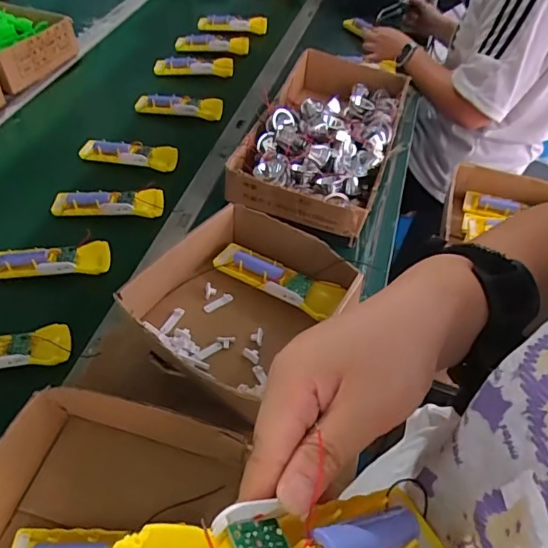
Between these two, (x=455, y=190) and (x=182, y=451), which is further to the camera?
(x=455, y=190)

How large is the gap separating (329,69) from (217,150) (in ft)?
1.03

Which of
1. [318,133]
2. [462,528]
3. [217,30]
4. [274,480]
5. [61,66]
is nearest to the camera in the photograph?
[274,480]

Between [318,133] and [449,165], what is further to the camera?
[449,165]

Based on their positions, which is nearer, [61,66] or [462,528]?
[462,528]

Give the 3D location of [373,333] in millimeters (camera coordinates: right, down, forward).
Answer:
(43, 26, 218)

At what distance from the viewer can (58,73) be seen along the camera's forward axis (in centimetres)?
106.5

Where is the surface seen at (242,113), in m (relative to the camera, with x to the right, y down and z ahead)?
(-0.060, -0.313, 0.973)

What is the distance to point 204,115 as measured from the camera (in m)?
0.97

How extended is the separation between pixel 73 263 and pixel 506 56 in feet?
2.67

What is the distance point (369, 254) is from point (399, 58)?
591 mm

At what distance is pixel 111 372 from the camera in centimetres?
57.8

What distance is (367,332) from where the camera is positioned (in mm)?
218

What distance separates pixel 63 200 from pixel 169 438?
1.424 ft

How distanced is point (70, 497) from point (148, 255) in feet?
1.15

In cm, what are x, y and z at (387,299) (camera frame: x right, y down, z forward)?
(5.4, 1.2, 23.6)

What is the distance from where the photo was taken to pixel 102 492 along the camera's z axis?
1.596ft

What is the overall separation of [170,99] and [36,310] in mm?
488

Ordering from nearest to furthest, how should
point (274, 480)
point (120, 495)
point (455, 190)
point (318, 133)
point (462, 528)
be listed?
point (274, 480) < point (462, 528) < point (120, 495) < point (318, 133) < point (455, 190)

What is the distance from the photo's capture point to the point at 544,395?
0.19 meters

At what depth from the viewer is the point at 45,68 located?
103.2cm

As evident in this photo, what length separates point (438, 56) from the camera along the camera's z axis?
1.34 metres

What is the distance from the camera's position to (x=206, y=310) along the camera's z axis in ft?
1.92
